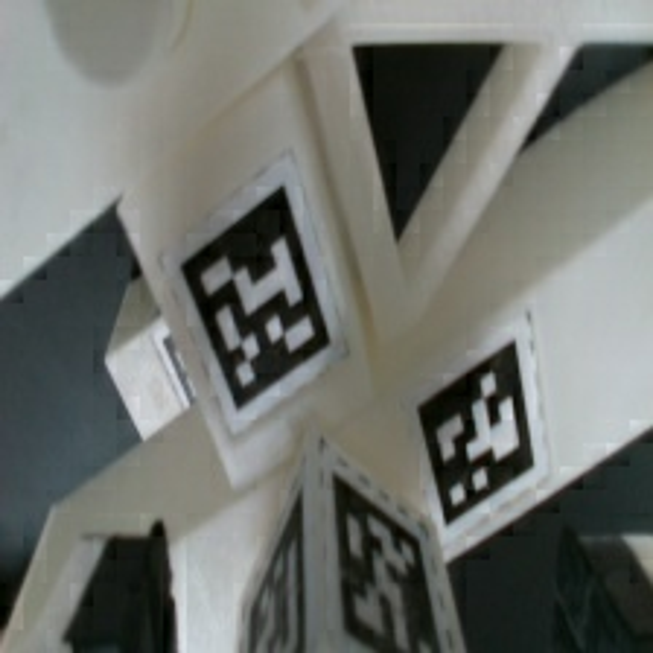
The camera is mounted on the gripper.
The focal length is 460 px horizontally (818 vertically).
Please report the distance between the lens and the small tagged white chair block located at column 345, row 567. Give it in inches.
Approximately 2.9 inches.

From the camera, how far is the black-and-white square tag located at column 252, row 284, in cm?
Depth: 8.2 centimetres.

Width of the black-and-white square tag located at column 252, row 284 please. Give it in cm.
It's about 2.4 centimetres across.

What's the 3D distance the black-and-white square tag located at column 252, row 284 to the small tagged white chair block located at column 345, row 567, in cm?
It comes to 3.2 centimetres.

